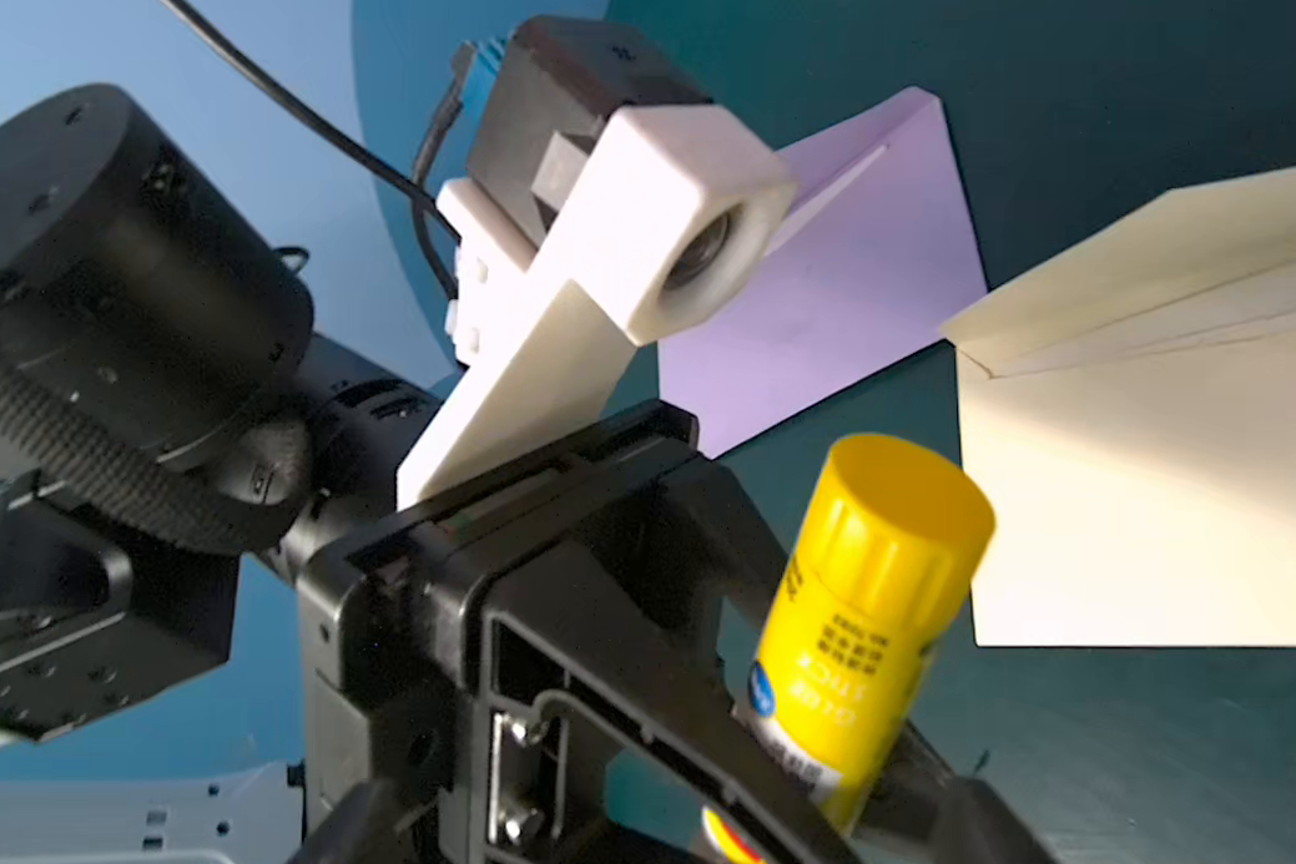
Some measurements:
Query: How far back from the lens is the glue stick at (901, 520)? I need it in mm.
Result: approx. 112 millimeters
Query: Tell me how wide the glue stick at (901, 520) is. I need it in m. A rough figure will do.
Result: approx. 0.02 meters
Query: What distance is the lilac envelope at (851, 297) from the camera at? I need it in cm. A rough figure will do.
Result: approx. 40 centimeters
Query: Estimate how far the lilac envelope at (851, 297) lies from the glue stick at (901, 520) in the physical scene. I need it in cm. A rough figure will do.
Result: approx. 30 centimeters
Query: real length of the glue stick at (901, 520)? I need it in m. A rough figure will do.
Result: approx. 0.05 meters
